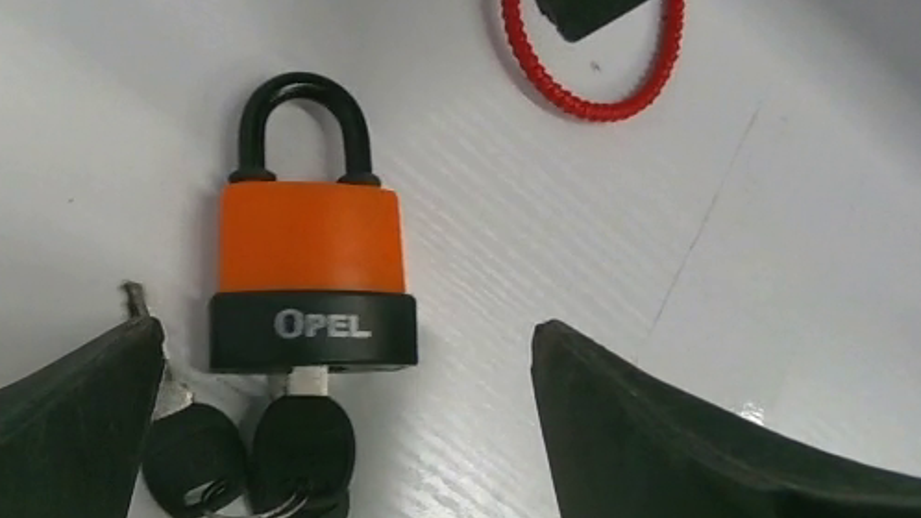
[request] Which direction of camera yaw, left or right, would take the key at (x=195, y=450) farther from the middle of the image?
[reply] right
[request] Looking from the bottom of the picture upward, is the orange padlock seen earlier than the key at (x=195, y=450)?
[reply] no
